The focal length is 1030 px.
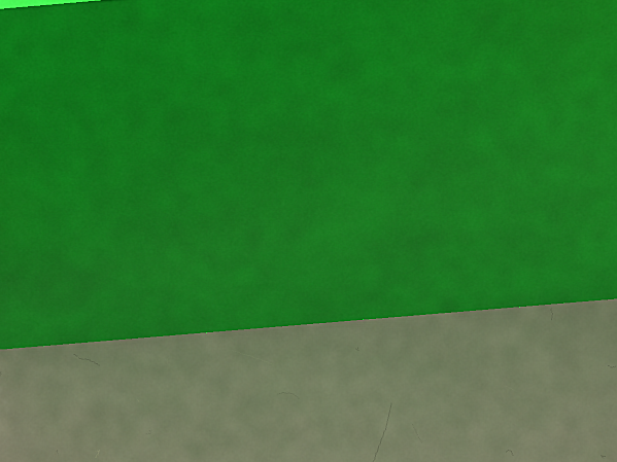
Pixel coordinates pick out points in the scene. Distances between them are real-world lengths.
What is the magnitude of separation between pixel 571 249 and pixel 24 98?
0.24 meters

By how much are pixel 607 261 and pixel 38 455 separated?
0.849 ft

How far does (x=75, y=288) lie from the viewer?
425 millimetres

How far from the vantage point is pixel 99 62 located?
305 mm

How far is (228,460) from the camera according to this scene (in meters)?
0.44

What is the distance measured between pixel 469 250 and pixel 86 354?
0.18m

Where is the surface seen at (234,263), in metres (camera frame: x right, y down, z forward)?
(-0.030, 0.013, 0.420)

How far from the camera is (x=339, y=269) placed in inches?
17.01

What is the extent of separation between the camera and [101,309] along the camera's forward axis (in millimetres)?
444

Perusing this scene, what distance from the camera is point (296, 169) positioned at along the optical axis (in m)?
0.36

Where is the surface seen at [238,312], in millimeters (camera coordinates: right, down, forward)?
(-31, 36, 458)

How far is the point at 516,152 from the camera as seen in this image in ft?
1.21

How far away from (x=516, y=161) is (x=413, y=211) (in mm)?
45

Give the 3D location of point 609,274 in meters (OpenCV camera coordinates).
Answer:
(0.131, 0.019, 0.460)

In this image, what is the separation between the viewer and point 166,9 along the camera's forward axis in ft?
0.95

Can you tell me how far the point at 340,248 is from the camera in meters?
0.42
